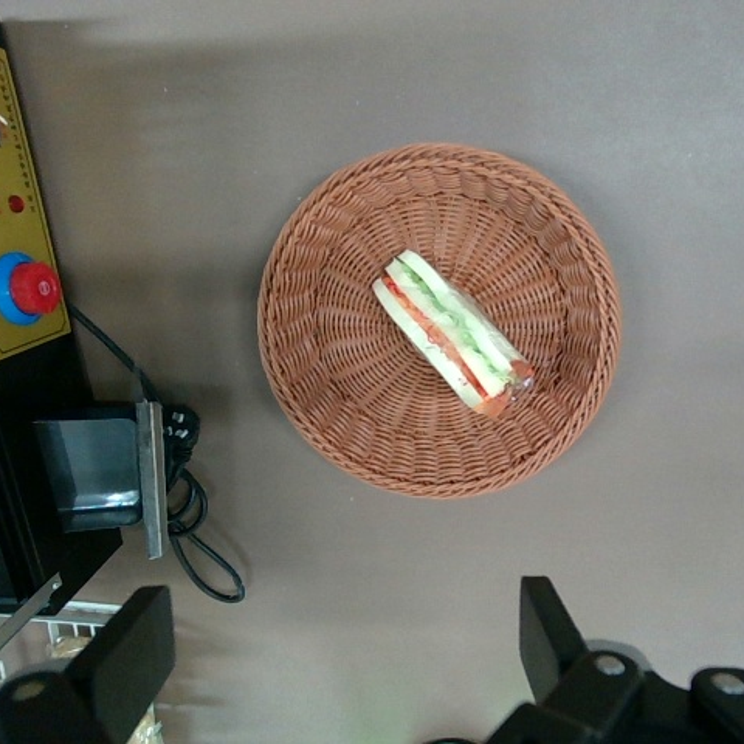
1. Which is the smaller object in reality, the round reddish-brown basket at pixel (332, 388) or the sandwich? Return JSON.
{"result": "sandwich"}
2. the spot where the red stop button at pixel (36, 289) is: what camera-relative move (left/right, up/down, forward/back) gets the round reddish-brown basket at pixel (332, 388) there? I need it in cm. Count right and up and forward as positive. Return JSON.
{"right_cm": -24.0, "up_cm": 8.3, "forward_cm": -4.7}
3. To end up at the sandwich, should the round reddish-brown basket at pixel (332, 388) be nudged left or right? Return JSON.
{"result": "right"}
